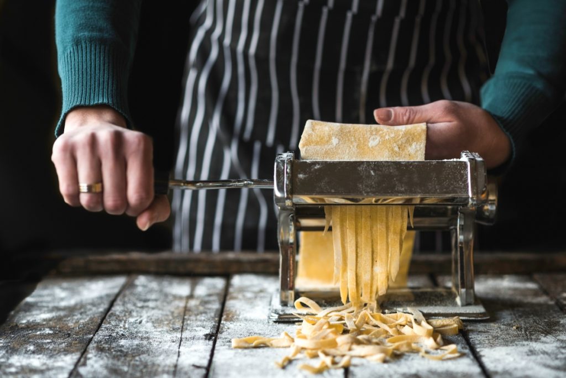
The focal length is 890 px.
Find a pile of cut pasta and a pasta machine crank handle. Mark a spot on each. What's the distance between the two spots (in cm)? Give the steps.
Pile of cut pasta: pixel (357, 336), depth: about 81.8 cm
Pasta machine crank handle: pixel (209, 185), depth: about 85.6 cm
Difference across the image: about 19.7 cm
Depth difference = 85.6 - 81.8 = 3.8 cm
Distance = sqrt(difference across the image^2 + depth difference^2) = sqrt(19.7^2 + 3.8^2) = 20.1 cm
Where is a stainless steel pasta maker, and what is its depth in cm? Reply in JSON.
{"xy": [379, 187], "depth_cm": 80.4}
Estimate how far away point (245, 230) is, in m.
1.161
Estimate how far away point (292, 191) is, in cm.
81.0
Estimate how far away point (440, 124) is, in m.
0.924
